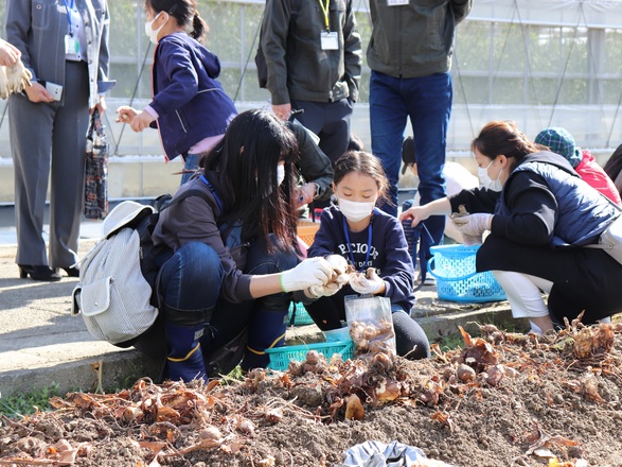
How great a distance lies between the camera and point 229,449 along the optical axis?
181 inches

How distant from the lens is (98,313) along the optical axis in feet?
22.3

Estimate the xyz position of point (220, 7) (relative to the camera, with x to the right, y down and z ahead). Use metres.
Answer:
(-1.20, -3.01, 23.49)

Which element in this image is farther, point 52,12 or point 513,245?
point 52,12

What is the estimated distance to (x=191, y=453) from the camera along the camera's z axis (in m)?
4.63

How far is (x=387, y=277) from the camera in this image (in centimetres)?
762

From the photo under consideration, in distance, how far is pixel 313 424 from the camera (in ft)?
16.7

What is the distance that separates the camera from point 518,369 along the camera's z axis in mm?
6439

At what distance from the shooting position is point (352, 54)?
12.0 metres

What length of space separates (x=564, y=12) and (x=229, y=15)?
7887 millimetres

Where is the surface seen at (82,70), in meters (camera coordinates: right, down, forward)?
(-1.42, -1.01, 10.91)

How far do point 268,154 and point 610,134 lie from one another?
25120mm

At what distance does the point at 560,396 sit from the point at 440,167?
5.25m

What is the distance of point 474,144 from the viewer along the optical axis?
30.2ft

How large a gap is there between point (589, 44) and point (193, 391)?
86.6ft

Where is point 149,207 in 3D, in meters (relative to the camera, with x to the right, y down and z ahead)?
(-0.66, -0.11, 7.20)

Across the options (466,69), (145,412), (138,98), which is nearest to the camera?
(145,412)

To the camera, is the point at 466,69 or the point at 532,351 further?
the point at 466,69

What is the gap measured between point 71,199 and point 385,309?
4.36 meters

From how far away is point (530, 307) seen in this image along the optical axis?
29.0ft

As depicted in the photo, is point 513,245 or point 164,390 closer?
point 164,390

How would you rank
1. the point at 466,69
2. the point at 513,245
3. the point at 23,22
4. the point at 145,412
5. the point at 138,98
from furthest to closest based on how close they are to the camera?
the point at 466,69
the point at 138,98
the point at 23,22
the point at 513,245
the point at 145,412

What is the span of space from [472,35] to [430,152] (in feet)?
56.9
